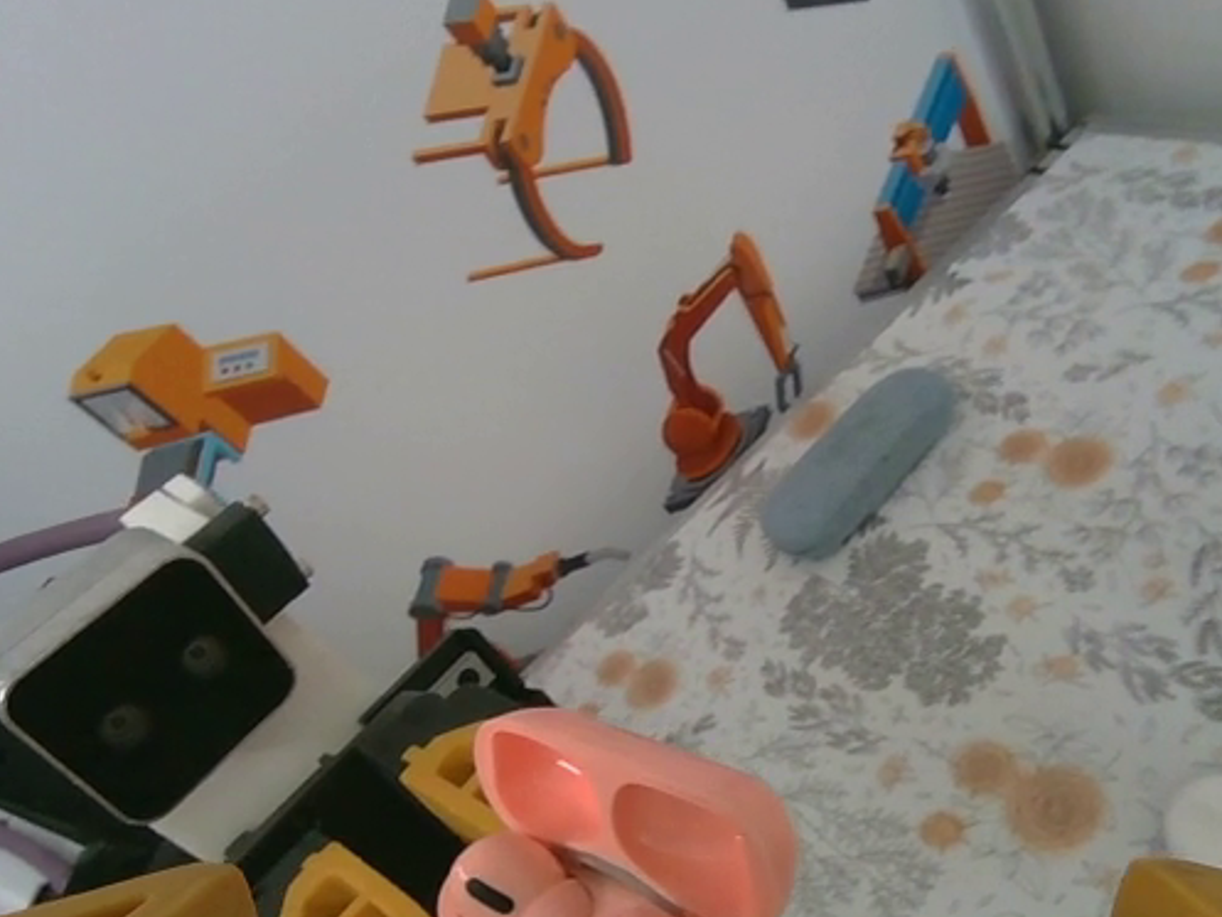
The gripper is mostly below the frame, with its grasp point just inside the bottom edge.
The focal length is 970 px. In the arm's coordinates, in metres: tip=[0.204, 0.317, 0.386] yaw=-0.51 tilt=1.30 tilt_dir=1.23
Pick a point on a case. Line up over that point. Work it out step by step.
Case: at (684, 832)
Where the gripper would land: below the image
Gap right in the image ≈ -0.016 m
Gap up in the image ≈ 0.027 m
Image right, in the arm's axes = (cos(yaw), sin(yaw)) = (cos(-0.51), sin(-0.51)) = (0.873, -0.488)
Image up, in the arm's axes = (-sin(yaw), cos(yaw)) = (0.488, 0.873)
Move = gap right * image right + gap up * image up = -0.016 * (0.873, -0.488) + 0.027 * (0.488, 0.873) = (-0.001, 0.031) m
Goal = tip + move = (0.204, 0.317) + (-0.001, 0.031) = (0.203, 0.348) m
Distance to move = sqrt((-0.001)^2 + 0.031^2) = 0.031 m
Lined up already (within 0.02 m)? 0.031 >= 0.02, so no
